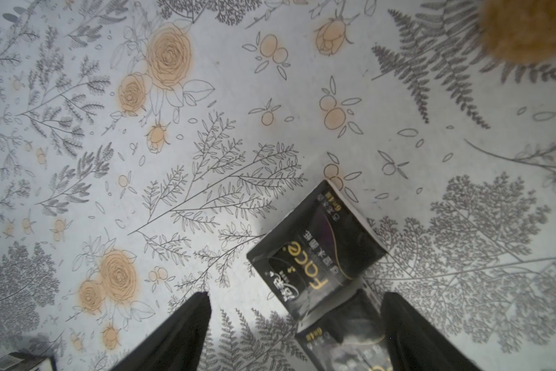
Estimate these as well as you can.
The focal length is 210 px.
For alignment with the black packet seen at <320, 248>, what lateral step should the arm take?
right: 0.5 in
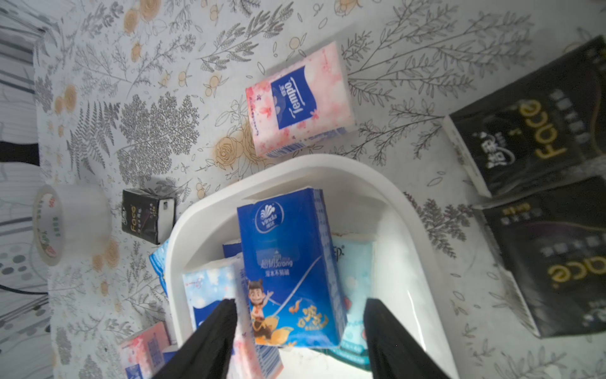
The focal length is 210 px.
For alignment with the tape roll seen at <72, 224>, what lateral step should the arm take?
left: 11.0 in
